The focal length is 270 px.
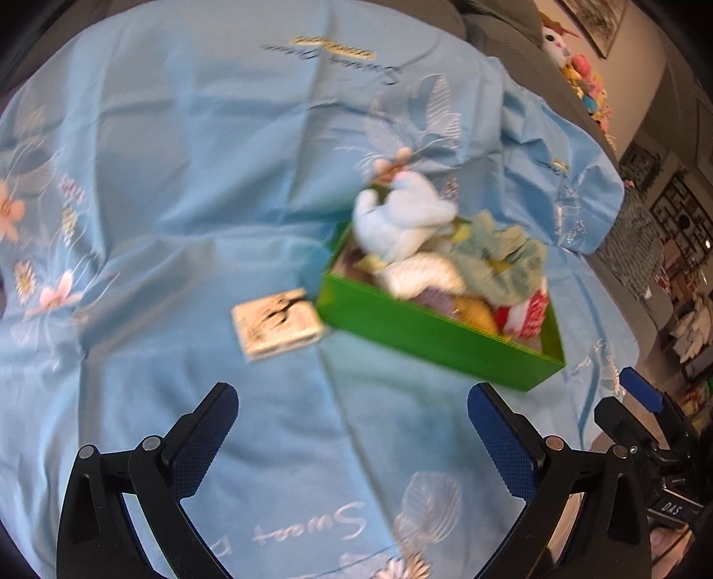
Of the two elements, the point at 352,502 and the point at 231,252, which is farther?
the point at 231,252

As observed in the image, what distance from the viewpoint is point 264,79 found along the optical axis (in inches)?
8.31

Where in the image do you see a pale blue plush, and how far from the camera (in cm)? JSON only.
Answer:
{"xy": [405, 218], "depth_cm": 24.6}

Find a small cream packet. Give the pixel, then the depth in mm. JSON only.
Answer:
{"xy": [276, 327], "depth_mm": 237}

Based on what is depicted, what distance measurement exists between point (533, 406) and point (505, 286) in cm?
16.7

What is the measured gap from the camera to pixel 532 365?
0.768 feet

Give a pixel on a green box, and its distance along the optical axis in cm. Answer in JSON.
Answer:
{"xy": [427, 338], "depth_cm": 24.6}

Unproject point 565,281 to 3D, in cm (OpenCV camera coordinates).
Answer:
(48.9, -5.3, 49.6)

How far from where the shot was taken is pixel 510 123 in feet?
1.231

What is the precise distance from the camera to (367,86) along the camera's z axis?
0.255 meters

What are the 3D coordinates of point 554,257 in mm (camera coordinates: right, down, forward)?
(507, -118, 554)

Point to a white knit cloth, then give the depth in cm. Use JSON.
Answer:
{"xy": [419, 276], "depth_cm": 23.9}

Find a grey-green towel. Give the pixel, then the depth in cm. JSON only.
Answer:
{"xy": [498, 258], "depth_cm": 23.3}

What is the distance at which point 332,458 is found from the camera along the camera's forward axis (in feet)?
0.649

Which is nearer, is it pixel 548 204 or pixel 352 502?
pixel 352 502

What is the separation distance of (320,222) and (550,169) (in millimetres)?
493

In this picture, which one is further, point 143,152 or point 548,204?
point 548,204

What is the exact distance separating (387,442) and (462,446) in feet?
0.258

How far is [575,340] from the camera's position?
382 millimetres

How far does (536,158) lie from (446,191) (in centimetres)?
25.3

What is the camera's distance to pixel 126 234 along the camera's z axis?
0.250m

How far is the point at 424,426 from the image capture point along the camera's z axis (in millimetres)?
231
